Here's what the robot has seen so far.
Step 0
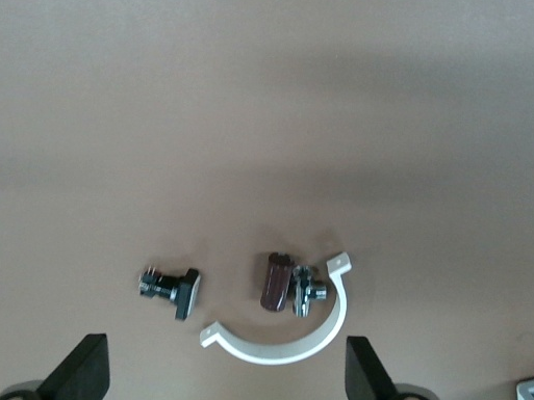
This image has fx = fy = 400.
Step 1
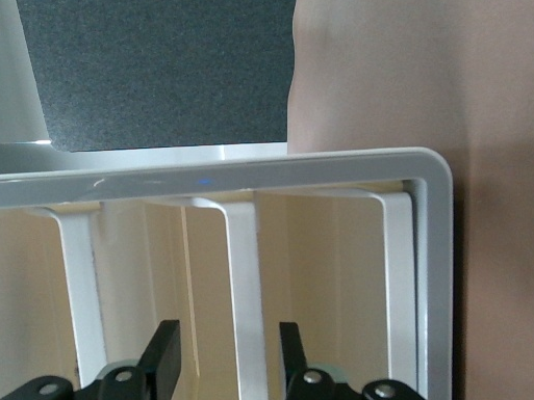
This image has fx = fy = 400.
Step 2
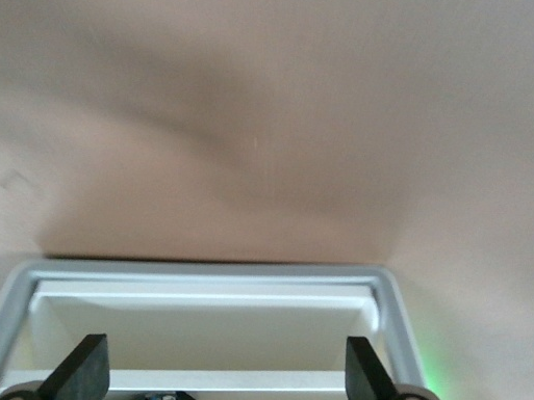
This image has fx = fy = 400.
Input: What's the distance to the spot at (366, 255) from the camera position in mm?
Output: ~314 millimeters
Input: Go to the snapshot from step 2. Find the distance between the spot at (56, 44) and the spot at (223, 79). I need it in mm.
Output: ~80 millimeters
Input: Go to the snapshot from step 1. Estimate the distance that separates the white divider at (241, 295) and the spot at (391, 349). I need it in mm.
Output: ~74 millimeters
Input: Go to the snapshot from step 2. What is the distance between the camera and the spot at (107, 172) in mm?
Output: ~244 millimeters
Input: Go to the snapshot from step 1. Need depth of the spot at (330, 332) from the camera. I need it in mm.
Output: ~273 millimeters
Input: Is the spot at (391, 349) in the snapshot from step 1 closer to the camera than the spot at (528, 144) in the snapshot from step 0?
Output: Yes
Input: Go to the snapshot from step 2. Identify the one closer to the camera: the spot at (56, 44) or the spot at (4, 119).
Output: The spot at (56, 44)
